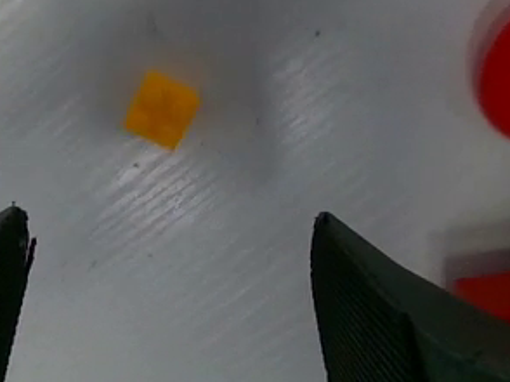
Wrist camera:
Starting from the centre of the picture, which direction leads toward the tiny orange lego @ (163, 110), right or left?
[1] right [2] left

2

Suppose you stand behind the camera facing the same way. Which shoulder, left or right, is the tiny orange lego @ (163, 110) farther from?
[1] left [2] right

2

